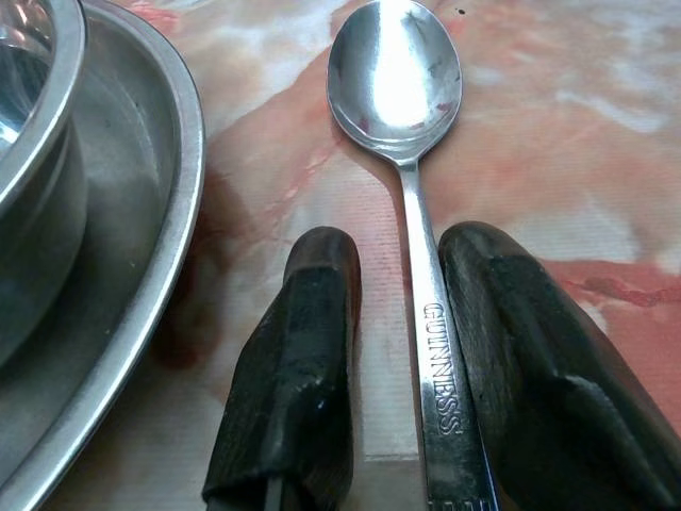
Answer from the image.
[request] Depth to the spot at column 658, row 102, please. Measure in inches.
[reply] 5.1 in
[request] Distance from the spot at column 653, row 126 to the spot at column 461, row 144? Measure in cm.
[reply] 5.7 cm
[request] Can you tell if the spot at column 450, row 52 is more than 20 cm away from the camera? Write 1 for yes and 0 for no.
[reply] 0
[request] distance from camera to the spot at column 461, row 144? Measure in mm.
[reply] 127 mm
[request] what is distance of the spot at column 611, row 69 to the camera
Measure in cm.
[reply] 13.8 cm
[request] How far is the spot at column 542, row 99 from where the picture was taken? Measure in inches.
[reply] 5.4 in
